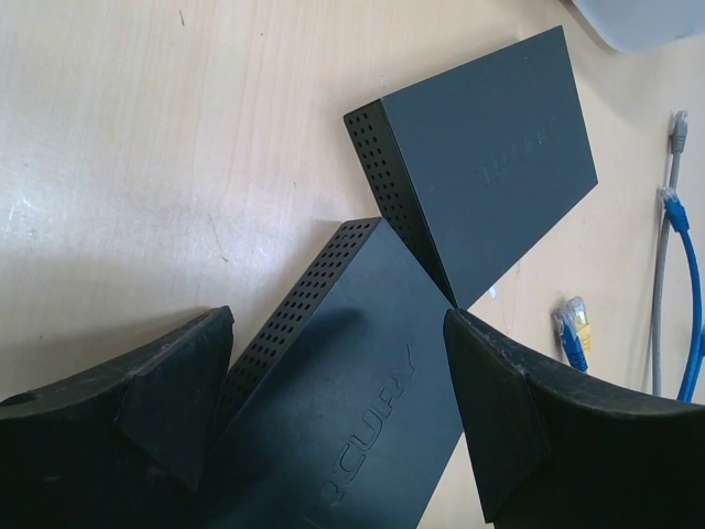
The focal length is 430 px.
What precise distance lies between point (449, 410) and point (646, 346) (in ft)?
0.974

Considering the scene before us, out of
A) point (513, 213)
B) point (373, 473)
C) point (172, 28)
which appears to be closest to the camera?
point (172, 28)

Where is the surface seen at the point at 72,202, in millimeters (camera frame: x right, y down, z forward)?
(-82, -20, 123)

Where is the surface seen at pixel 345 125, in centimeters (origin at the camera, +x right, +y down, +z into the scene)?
(-0.4, -6.1, 18.2)

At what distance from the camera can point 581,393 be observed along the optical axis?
0.247ft

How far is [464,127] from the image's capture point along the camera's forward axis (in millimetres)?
191

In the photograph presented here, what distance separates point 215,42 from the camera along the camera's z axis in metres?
0.148

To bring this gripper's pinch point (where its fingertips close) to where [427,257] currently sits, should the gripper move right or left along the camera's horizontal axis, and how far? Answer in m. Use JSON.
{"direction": "right", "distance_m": 0.037}

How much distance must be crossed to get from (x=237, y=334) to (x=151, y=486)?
0.212ft

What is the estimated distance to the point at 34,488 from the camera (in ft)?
0.203

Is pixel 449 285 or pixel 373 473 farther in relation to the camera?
pixel 449 285

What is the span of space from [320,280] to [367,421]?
0.055 meters

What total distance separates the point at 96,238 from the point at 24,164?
0.026 meters

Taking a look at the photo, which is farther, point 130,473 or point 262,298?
point 262,298

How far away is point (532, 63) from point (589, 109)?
125 millimetres

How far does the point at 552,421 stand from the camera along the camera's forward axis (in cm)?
7.3

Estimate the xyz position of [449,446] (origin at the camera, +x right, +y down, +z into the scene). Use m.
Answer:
(0.041, 0.077, 0.188)

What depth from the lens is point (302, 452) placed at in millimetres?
142

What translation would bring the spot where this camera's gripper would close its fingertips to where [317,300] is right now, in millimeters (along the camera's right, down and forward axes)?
(-7, -6, 0)

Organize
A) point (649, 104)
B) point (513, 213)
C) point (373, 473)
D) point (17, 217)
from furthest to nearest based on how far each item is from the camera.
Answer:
point (649, 104) → point (513, 213) → point (373, 473) → point (17, 217)

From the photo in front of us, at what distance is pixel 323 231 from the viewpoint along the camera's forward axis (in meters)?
0.176

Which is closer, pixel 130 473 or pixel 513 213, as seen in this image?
pixel 130 473

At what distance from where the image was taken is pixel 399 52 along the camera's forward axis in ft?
0.659

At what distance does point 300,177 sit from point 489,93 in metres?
0.103

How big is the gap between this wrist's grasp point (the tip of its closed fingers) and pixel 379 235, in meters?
0.036

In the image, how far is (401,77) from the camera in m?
0.202

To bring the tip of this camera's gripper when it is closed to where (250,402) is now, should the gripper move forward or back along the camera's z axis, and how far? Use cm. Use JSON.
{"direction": "back", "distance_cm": 1.8}
